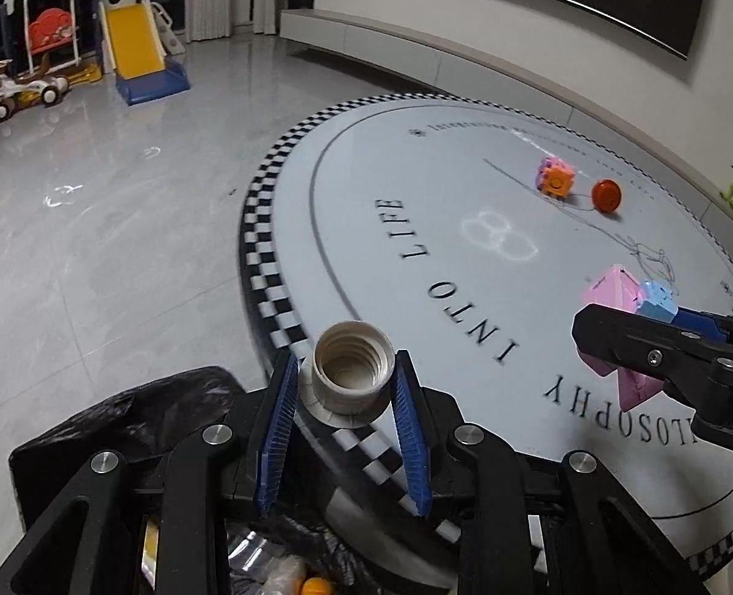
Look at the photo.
Checking: how far is the surface at x=335, y=243 from my camera right now? Measure in inches. -> Approximately 11.0 inches.
Tell me by how much the surface at x=407, y=2 is farther from the camera than the surface at x=531, y=403. Measure in inches. -> Approximately 54.0 inches.
How far into the scene is the surface at x=150, y=244, counting from the camera? Measure in inches. -> Approximately 31.8 inches.
closer one? the surface at x=204, y=258 / the surface at x=186, y=481 -> The surface at x=186, y=481.
How far does the surface at x=624, y=454 lie from the point of view of this shot? Measure in inches. -> Approximately 7.4 inches.
Please give distance of the surface at x=204, y=258 from the surface at x=531, y=403. Measure in inches. -> Approximately 30.6 inches.
If I drew a straight line from the surface at x=150, y=244 to the surface at x=335, y=243, how long would it be? Measure in inches. -> Approximately 28.9 inches.
Could you tell me how far apart the surface at x=407, y=2 and the surface at x=186, y=481 really are? Measure in inches. -> Approximately 88.5 inches.
